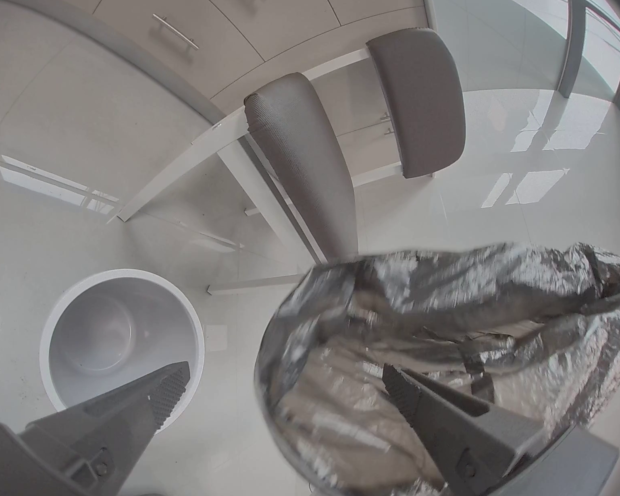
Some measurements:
Input: Tell me the distance between the camera and the point at (133, 195). Round it. Tell me briefly.
Output: 40 centimetres, roughly.
Input: Let me know the depth of the point at (440, 192). Round it. Tell me briefly.
Output: It's about 94 centimetres away.
Input: Can you tell how far the point at (224, 300) is from the camera? Round it. Tell me briefly.
Output: Close to 65 centimetres.
Input: From the point at (224, 300), how far is the point at (174, 303)? Round it. Tell me briefly.
Output: I get 39 centimetres.
Input: Which one is more in the foreground, the point at (217, 451) or the point at (297, 125)? Tell me briefly.
Output: The point at (297, 125) is closer to the camera.
Input: How far are the point at (297, 125) and the point at (217, 451) from each other? Round it. Tell me briefly.
Output: Approximately 93 centimetres.
Input: How far into the scene is the point at (174, 303), counting from the camera? Round it. Tell me briefly.
Output: Around 27 centimetres.
Input: Depth of the point at (99, 243) from the viewer? Round it. Tell me briefly.
Output: 32 centimetres, roughly.
